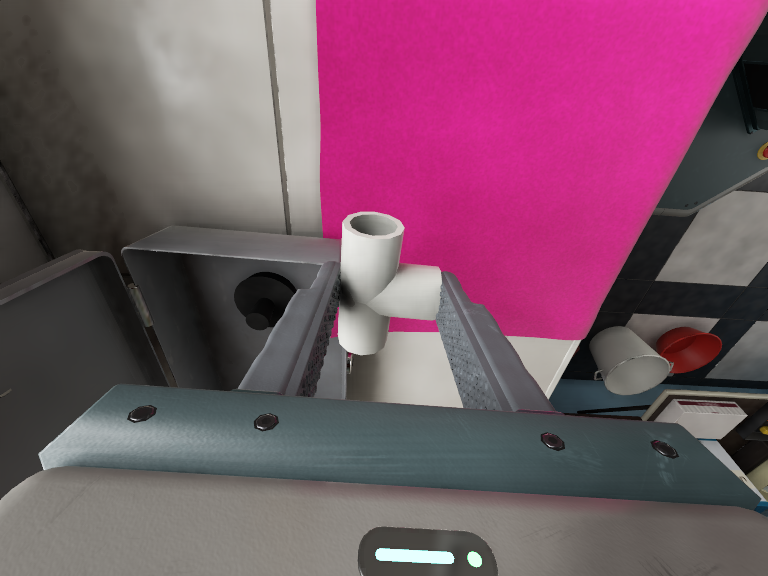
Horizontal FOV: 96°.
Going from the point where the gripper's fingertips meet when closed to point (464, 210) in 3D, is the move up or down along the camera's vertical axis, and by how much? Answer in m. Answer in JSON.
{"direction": "up", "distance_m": 0.062}

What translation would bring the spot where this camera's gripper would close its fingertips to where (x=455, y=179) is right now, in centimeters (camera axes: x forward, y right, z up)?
(6.2, 5.4, 8.3)

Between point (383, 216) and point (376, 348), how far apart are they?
0.263ft

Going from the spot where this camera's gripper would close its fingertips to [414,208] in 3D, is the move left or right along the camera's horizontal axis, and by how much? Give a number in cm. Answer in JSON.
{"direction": "right", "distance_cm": 2.3}

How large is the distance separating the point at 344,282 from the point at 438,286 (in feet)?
0.17

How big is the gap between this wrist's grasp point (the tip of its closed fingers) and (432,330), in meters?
0.17

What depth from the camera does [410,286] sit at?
18.8 centimetres

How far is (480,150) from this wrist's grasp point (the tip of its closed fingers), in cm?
13.2

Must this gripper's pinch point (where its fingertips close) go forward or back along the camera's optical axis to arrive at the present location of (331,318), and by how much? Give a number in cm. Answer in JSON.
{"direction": "back", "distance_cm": 4.4}

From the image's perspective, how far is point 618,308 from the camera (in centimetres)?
147.4

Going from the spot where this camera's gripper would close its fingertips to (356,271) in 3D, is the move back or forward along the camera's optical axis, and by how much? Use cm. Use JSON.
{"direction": "back", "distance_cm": 3.0}

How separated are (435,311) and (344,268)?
5.5 cm

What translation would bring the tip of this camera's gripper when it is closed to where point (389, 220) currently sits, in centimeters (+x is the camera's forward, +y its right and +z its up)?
(-2.2, 0.1, 3.5)

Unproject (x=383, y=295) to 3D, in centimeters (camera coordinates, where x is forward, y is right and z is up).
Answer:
(18.7, 0.0, -0.4)

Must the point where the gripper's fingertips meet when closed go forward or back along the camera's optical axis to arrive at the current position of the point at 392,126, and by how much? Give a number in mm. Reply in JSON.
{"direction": "forward", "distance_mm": 40}

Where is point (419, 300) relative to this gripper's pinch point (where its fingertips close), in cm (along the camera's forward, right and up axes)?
(-2.0, 1.7, -0.8)

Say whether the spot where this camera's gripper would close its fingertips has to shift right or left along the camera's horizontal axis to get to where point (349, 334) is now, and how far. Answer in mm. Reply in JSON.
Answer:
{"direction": "left", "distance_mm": 23}

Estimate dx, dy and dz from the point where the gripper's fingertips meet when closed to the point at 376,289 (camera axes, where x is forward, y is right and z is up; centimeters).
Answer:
(-2.4, -0.6, -0.2)

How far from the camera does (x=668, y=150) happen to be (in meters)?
0.26

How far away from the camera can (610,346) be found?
1466 millimetres
